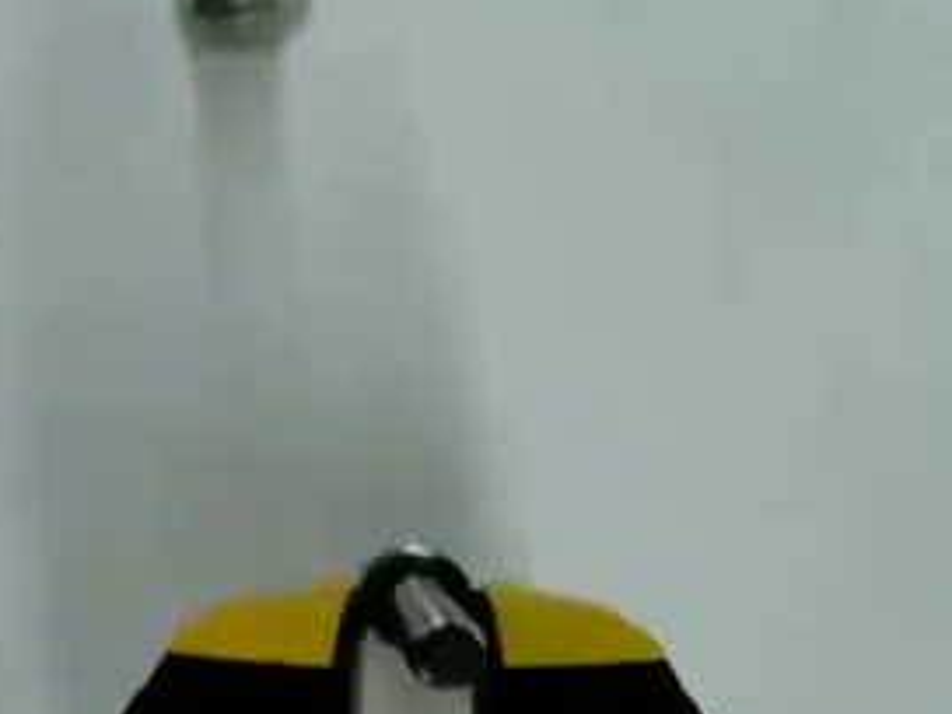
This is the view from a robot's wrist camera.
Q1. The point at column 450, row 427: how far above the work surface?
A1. Its height is 0.0 inches.

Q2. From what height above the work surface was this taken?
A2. It's 5.7 inches up.

